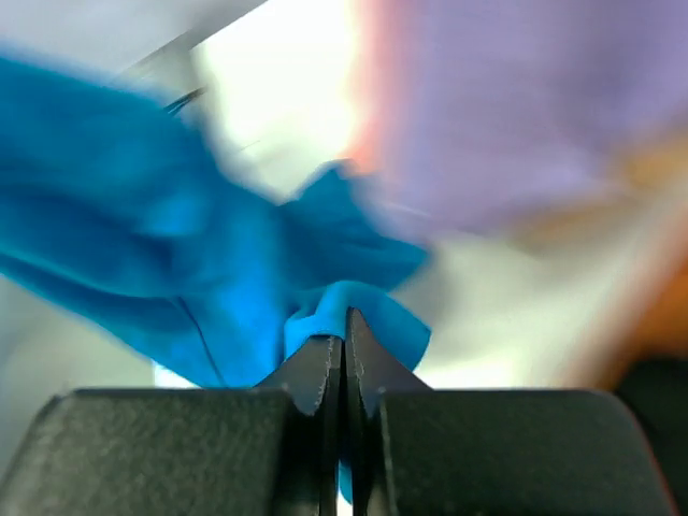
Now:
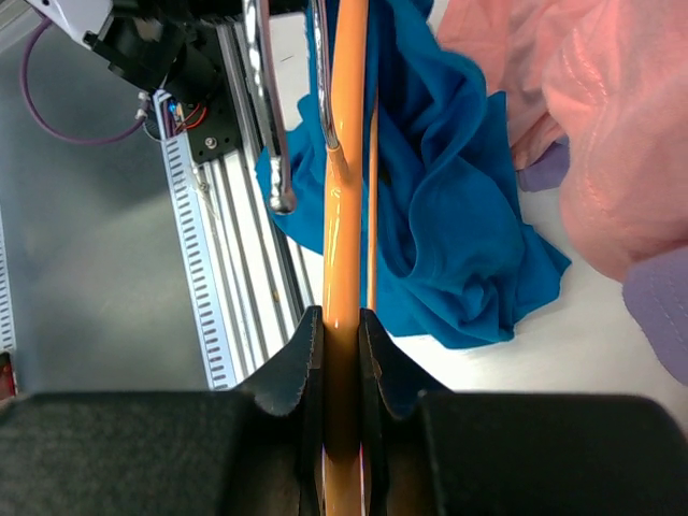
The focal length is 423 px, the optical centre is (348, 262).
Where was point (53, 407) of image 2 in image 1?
on the gripper
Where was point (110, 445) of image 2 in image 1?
on the gripper
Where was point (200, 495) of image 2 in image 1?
on the gripper
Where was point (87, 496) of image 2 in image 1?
on the gripper
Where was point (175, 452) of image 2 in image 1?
on the gripper
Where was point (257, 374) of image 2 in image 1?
on the gripper
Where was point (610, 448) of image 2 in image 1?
on the gripper
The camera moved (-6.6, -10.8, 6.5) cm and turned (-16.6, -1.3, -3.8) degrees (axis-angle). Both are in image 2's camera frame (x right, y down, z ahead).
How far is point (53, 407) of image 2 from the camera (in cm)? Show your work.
In image 1: it moves with the camera, so can't triangulate
Depth by eye ≈ 3.3 cm
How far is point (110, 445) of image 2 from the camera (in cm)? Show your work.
In image 1: it moves with the camera, so can't triangulate
Depth by eye ≈ 3.1 cm
